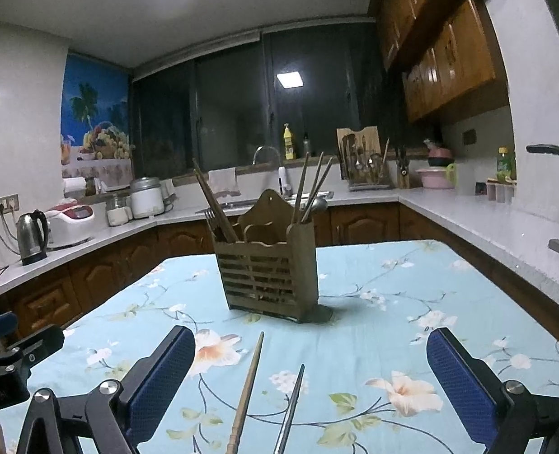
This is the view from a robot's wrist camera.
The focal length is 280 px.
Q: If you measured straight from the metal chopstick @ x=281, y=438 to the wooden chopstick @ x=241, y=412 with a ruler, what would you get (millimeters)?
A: Around 53 millimeters, point to point.
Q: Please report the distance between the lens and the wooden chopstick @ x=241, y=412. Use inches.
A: About 8.6 inches.
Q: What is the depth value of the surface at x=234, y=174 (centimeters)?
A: 204.4 centimeters, roughly.
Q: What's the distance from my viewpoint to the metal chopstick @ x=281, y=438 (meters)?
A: I'd estimate 0.182 meters.
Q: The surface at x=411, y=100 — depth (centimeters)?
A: Approximately 161.3 centimeters.
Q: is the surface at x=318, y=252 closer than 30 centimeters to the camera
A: no
